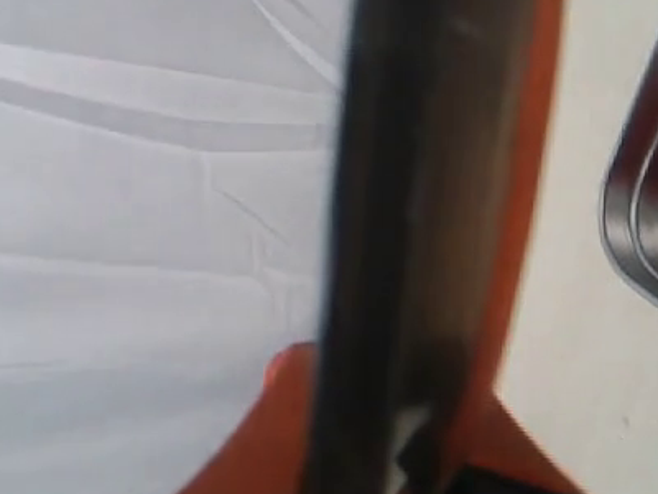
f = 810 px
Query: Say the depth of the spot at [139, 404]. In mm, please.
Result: 676 millimetres.
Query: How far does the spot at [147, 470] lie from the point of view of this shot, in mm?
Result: 703 millimetres.
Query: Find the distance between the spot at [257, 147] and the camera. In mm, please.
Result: 617 millimetres.
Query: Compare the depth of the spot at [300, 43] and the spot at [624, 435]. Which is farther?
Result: The spot at [300, 43].
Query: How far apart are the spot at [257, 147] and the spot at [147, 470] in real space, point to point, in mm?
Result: 291 millimetres.
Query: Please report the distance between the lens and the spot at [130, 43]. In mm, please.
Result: 560 millimetres.
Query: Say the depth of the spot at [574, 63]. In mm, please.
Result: 489 millimetres.
